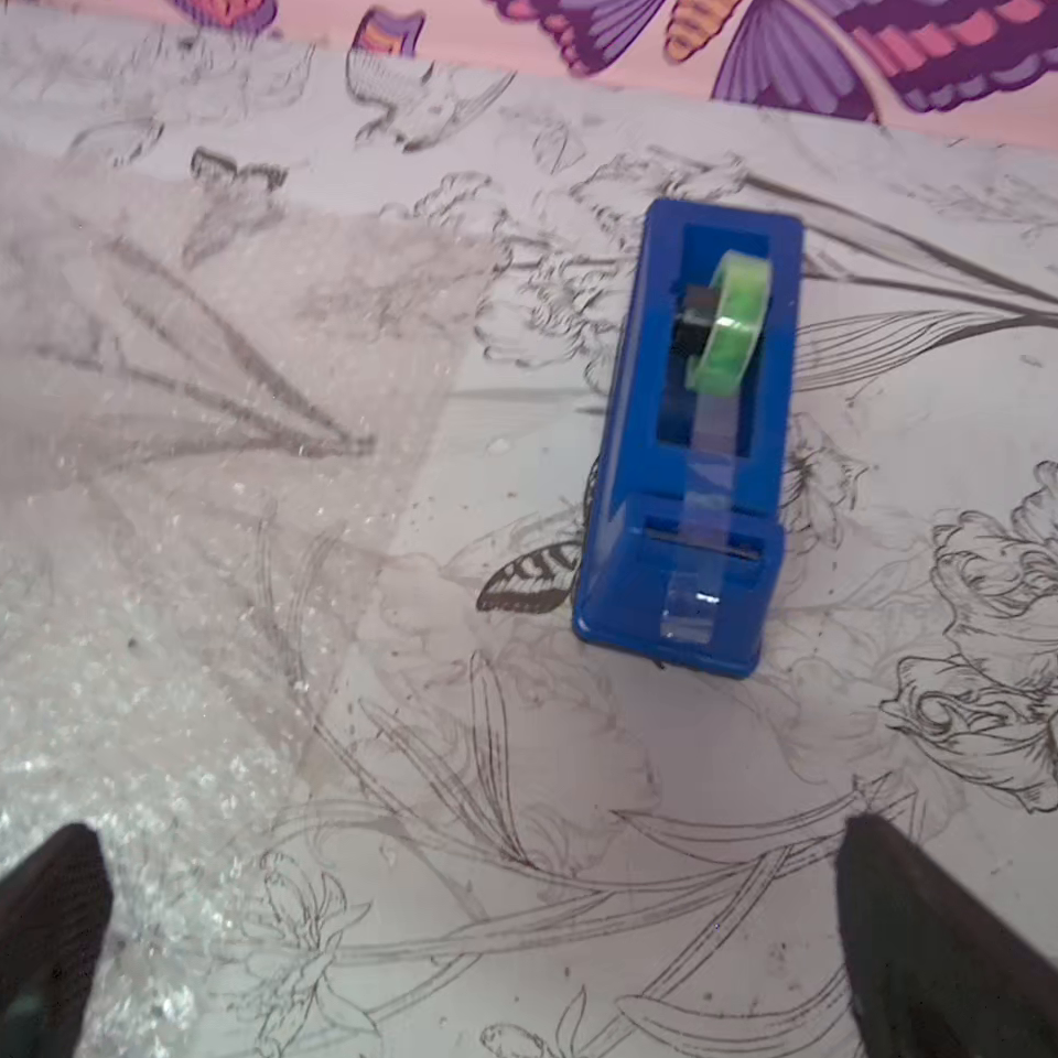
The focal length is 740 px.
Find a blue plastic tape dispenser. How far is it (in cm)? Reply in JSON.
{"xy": [686, 536], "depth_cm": 20.4}
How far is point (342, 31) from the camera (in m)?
0.51
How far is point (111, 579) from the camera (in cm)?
27.6
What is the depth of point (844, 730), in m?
0.24
